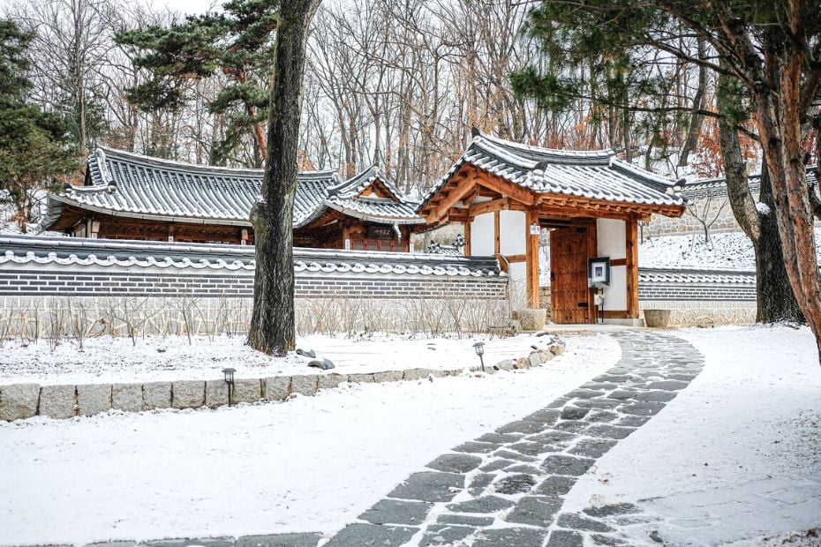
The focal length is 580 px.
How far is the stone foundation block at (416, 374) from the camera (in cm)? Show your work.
Edge pixels: (402, 375), (430, 372)
Real size: about 27.7 cm
Size in pixels = sqrt((430 - 402)^2 + (375 - 372)^2) = 28 px
Distance from the camera = focal length * real size / size in pixels = 580 * 27.7 / 28 = 573.8 cm
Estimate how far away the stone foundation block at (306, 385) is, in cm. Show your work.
Edge pixels: (290, 385), (317, 385)
Real size: about 24.0 cm
Size in pixels = 317 - 290 = 27 px
Distance from the camera = focal length * real size / size in pixels = 580 * 24.0 / 27 = 515.6 cm
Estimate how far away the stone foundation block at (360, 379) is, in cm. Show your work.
Edge pixels: (347, 378), (374, 377)
Real size: about 24.9 cm
Size in pixels = sqrt((374 - 347)^2 + (378 - 377)^2) = 27 px
Distance from the camera = focal length * real size / size in pixels = 580 * 24.9 / 27 = 534.9 cm
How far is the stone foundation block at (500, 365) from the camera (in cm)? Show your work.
Edge pixels: (487, 366), (516, 364)
Real size: about 32.0 cm
Size in pixels = sqrt((516 - 487)^2 + (366 - 364)^2) = 29 px
Distance from the camera = focal length * real size / size in pixels = 580 * 32.0 / 29 = 640.0 cm
